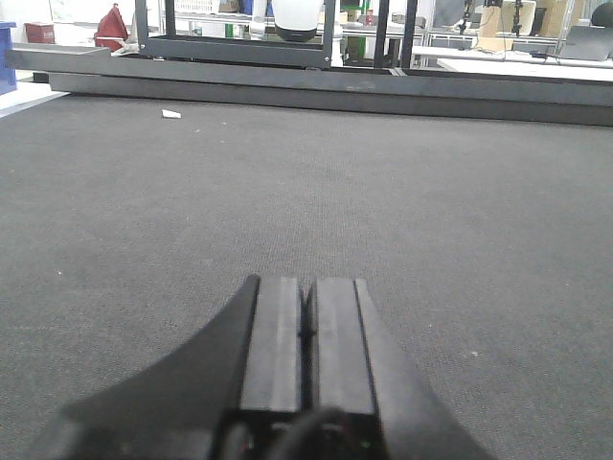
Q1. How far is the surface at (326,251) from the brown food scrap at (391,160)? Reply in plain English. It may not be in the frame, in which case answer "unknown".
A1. unknown

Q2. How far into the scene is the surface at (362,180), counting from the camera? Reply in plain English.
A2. I'd estimate 60.7cm.

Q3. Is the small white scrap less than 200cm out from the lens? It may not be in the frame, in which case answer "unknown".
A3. Yes.

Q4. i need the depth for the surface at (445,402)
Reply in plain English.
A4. Somewhere near 28.3cm.

